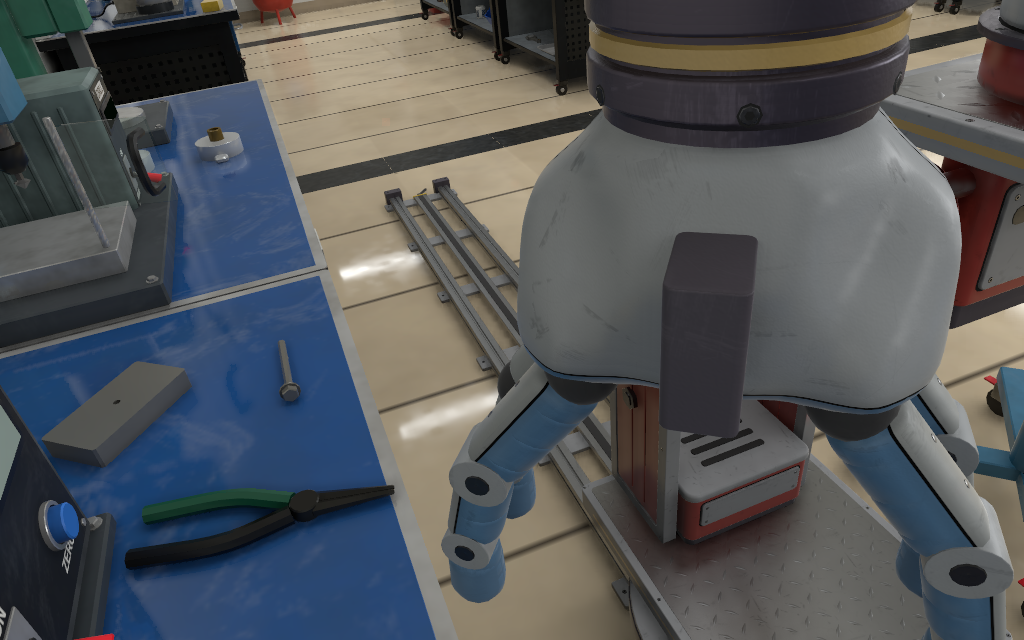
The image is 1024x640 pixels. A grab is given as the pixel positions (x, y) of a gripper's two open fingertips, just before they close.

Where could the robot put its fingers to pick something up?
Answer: [[234, 568], [266, 485]]

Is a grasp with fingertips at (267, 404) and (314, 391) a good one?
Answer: Yes

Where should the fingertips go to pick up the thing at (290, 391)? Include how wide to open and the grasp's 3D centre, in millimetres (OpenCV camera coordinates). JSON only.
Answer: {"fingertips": [[257, 412], [324, 382]], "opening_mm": 62, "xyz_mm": [-197, 69, 624]}

